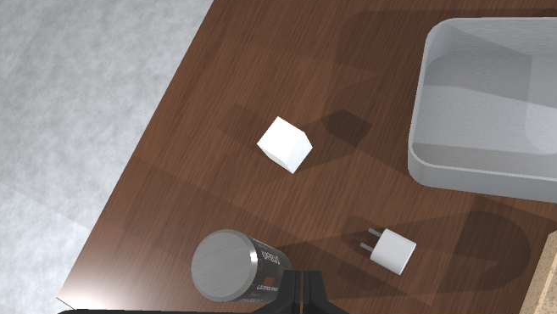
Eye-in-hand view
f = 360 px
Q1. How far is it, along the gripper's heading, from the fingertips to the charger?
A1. 0.21 meters

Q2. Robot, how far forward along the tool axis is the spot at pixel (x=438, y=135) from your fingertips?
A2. 0.30 meters

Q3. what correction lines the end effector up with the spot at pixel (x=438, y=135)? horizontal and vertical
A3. right 0.16 meters, up 0.01 meters

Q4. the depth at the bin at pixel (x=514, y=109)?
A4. 0.41 meters

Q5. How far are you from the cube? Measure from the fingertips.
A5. 0.30 meters

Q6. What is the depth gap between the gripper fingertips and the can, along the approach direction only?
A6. 0.14 meters

